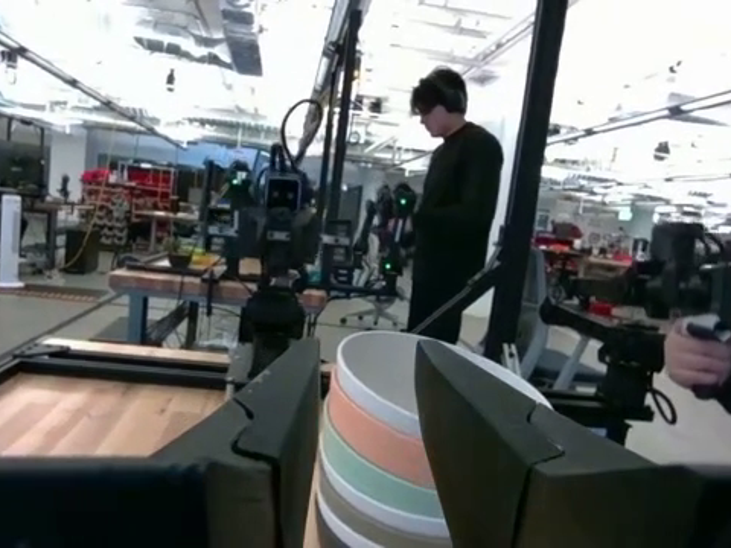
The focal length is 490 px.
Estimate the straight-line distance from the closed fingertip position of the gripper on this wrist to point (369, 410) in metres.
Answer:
0.199

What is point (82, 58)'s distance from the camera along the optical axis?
5146mm

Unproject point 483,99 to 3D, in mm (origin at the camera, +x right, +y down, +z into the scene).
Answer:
(1137, -1698, 4894)

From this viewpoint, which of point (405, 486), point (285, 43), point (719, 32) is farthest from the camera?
point (285, 43)

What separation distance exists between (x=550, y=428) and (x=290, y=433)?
3.6cm

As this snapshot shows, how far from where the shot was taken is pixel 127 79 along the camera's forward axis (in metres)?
5.243

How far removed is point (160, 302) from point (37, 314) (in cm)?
287.7

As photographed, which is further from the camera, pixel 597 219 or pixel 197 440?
pixel 597 219

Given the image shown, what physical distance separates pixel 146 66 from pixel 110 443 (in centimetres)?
570.7

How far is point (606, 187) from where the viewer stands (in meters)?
5.354

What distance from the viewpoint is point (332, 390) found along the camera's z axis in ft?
1.079

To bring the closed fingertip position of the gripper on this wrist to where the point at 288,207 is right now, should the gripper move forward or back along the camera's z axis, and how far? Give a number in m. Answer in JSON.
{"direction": "forward", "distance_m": 0.519}

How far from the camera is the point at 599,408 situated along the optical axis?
85.1 cm

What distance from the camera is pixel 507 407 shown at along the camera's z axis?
75 mm

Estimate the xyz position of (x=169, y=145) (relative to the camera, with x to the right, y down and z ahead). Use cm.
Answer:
(-220.3, -144.6, 539.2)

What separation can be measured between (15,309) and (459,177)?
159.37 inches

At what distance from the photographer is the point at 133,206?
5.323m

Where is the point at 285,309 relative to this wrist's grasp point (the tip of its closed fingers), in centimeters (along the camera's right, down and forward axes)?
(-12.6, 3.5, 63.9)

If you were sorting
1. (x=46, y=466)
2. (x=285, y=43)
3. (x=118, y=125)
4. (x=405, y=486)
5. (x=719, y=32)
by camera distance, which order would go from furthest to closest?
(x=118, y=125) → (x=285, y=43) → (x=719, y=32) → (x=405, y=486) → (x=46, y=466)

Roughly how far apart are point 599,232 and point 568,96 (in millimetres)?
1437

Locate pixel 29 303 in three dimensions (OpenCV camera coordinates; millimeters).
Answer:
(-3046, 268, 4231)

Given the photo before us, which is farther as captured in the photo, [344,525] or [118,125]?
[118,125]

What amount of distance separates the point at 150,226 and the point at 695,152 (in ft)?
19.007

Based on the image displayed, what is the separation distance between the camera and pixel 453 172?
186.7cm

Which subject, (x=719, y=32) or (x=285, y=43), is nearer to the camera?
(x=719, y=32)

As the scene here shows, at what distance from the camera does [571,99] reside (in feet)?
17.072

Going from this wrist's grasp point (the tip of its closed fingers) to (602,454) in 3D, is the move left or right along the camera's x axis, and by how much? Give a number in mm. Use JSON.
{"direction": "right", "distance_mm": 27}
